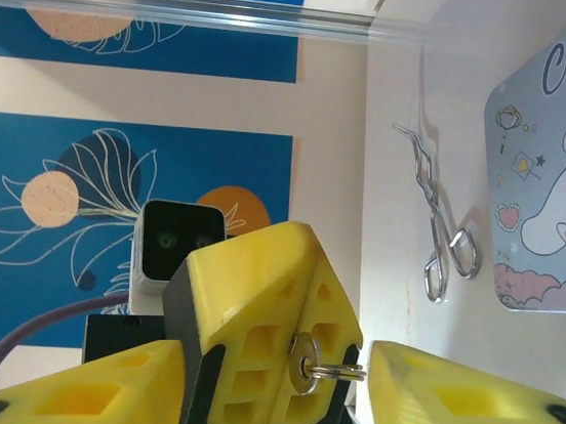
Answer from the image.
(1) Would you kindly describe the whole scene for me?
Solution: Yellow gripper fingers are in the foreground, with a shiny metal ring-like item at their tips, above a white surface holding metal tongs and a pale blue item with cartoon pictures. On the left, blue artwork with line-drawn plants and round shapes is on a pale background, and a small white and black device with a cable is in front of it.
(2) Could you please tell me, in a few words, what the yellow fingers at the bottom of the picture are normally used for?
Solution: Gripping and holding objects
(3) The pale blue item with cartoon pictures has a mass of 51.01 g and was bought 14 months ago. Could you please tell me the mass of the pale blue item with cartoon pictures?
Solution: 51.01 g
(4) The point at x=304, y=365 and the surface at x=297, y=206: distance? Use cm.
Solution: around 65.6 cm
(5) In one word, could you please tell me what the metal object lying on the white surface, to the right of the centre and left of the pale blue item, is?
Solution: Tongs
